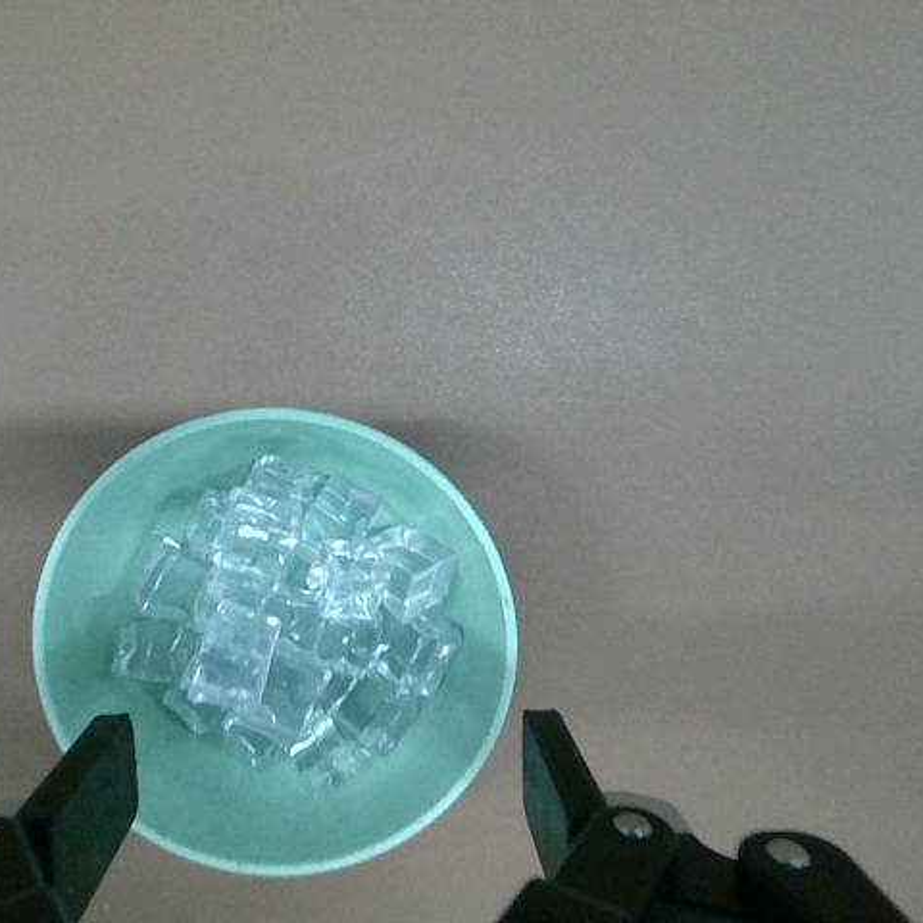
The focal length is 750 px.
Between saying the bowl at (91, 558) is on the photo's right and saying it is on the photo's left, which is the mistake, the second or the first? the first
If this image were projected onto a see-through screen, is the bowl at (91, 558) on the left or right for viewers behind the screen? right
